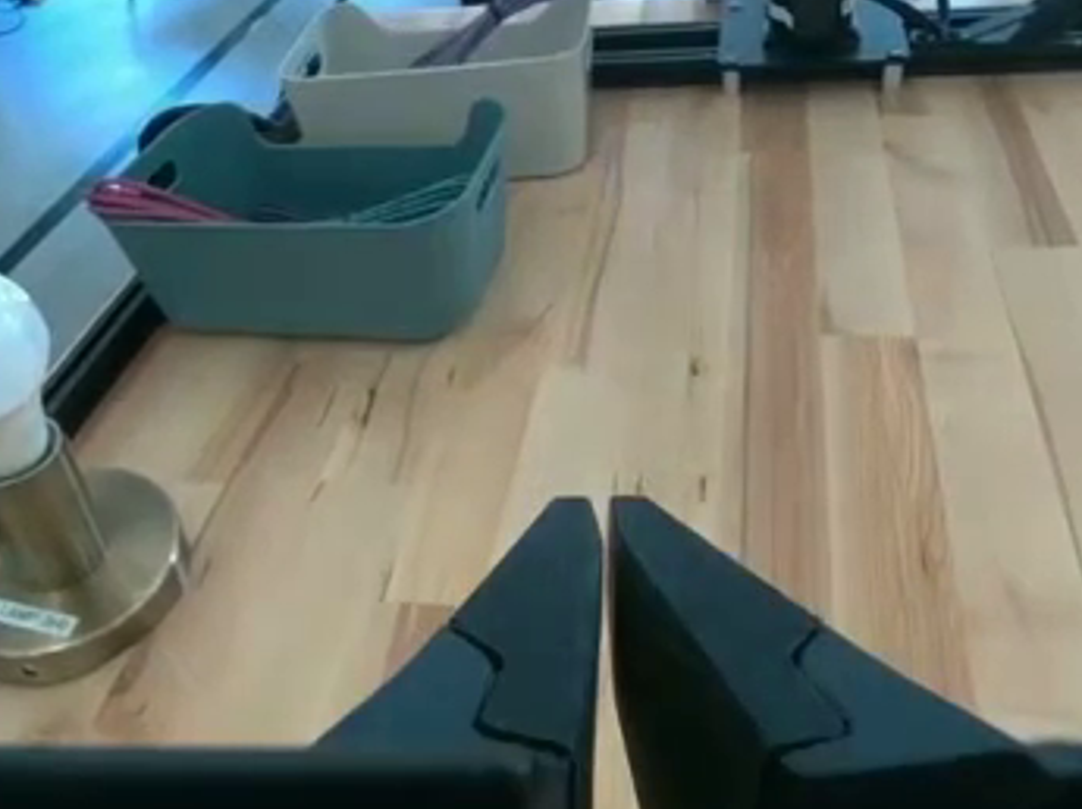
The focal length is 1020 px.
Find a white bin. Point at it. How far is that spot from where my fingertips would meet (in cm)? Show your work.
Where the fingertips would meet: pixel (606, 552), depth ≈ 11.0 cm
White bin: pixel (368, 101), depth ≈ 61.4 cm
Ahead = object depth - fingertip depth = 61.4 - 11.0 = 50.4 cm
Right of the fingertips ≈ -9.7 cm
Down from the fingertips ≈ -18.4 cm
Straight-line distance = √(ahead² + right² + down²) = √(50.4² + (-9.7)² + (-18.4)²) = 54.5 cm
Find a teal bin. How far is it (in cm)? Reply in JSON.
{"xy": [334, 274], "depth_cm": 50.6}
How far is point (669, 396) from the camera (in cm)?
47.8
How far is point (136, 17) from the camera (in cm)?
371.8
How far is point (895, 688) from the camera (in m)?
0.065
